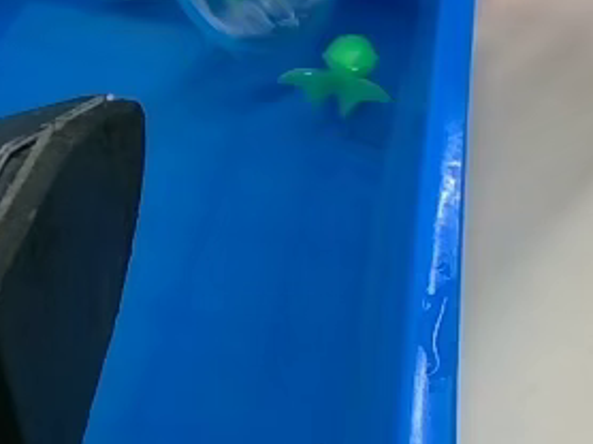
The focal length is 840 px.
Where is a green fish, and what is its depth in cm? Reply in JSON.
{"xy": [348, 58], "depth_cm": 29.7}
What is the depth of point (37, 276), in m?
0.065
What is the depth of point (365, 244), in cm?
25.4
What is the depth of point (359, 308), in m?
0.238
